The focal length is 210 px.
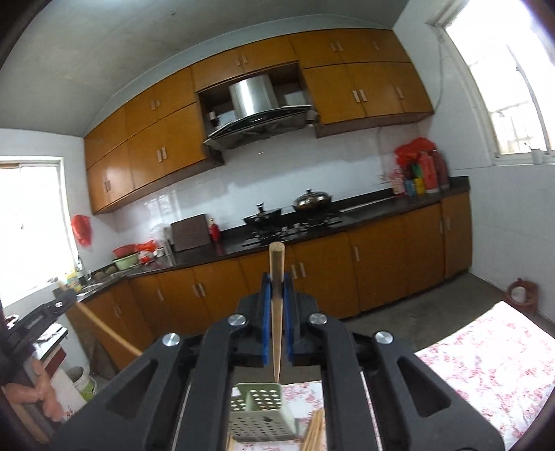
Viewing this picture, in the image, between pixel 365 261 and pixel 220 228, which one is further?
pixel 220 228

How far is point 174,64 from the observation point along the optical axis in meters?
1.532

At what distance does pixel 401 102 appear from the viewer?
4.419ft

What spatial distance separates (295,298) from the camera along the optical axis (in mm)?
94

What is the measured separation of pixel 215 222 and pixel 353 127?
1.560 metres

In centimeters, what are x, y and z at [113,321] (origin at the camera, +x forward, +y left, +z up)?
(124.0, 134.0, -77.9)

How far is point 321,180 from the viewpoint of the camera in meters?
1.877

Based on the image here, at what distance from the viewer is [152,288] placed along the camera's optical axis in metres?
1.551

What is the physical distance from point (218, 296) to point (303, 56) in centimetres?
206.7

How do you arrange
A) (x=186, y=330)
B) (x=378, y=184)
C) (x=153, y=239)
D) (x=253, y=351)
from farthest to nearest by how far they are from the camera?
1. (x=153, y=239)
2. (x=378, y=184)
3. (x=186, y=330)
4. (x=253, y=351)

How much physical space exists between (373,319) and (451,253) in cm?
85.2

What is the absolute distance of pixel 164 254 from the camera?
6.651ft

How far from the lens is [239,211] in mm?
1976

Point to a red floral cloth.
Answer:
[486, 364]

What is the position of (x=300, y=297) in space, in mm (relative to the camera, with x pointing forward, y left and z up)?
(96, -11, -33)

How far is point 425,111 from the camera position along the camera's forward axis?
133.1 cm

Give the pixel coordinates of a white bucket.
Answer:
[83, 383]

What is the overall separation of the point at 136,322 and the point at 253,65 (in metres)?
2.478

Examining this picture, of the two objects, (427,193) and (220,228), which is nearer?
(427,193)
